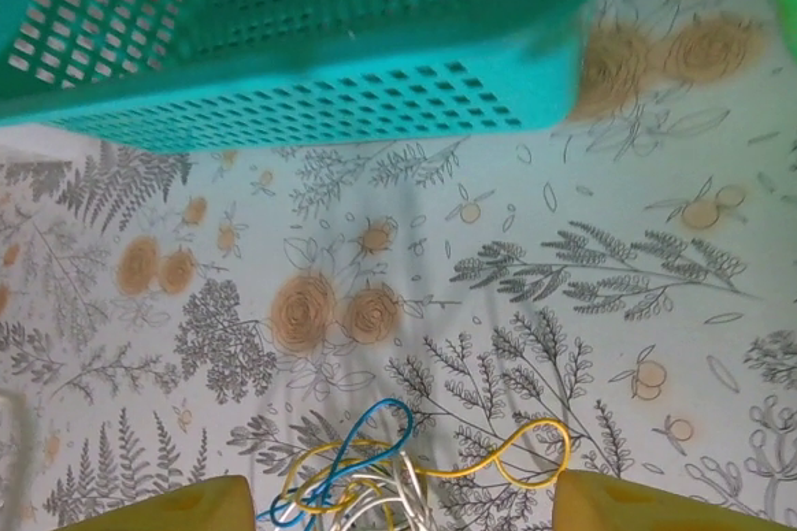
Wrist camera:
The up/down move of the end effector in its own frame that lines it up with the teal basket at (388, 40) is 0.07 m up.
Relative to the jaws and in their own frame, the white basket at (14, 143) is 0.26 m left, 0.01 m up and 0.30 m forward.
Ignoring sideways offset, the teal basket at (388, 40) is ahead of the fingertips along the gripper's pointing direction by 0.09 m.
